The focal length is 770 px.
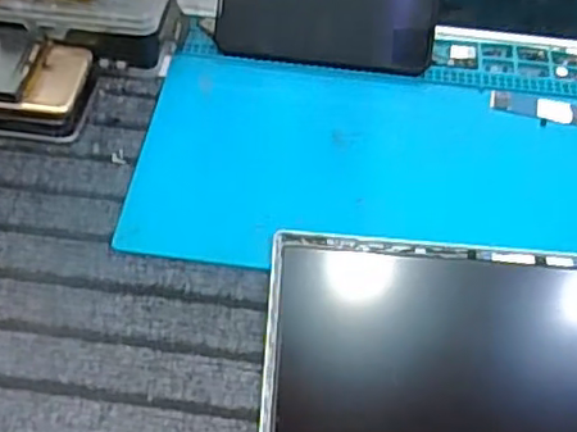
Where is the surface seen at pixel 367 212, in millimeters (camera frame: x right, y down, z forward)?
(51, -2, 509)

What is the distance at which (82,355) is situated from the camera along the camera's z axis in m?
0.42

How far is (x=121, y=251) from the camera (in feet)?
1.53

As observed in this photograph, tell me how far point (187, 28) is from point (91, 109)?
0.11 metres

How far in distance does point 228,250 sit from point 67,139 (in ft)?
0.47

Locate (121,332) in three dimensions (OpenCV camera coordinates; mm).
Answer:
(-94, 66, 428)

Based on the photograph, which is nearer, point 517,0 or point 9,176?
point 9,176

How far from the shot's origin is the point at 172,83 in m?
0.57

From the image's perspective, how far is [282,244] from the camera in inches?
18.56

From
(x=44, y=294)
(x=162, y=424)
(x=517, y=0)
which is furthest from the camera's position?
(x=517, y=0)

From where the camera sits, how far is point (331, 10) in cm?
57.6

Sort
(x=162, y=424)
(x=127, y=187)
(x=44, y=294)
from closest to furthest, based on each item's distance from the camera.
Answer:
(x=162, y=424), (x=44, y=294), (x=127, y=187)

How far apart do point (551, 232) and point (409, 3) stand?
19.3 cm

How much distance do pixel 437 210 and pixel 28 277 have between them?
0.863 feet

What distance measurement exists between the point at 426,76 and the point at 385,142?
0.08 metres

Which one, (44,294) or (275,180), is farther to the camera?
(275,180)

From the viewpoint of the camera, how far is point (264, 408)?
0.40 m

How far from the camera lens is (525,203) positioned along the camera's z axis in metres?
0.52

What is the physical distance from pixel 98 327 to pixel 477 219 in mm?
251

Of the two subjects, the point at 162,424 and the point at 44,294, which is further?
the point at 44,294

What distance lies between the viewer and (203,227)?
48.2 cm

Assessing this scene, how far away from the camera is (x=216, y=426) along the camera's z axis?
0.40m

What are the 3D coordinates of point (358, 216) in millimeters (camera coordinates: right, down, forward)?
(45, 0, 505)
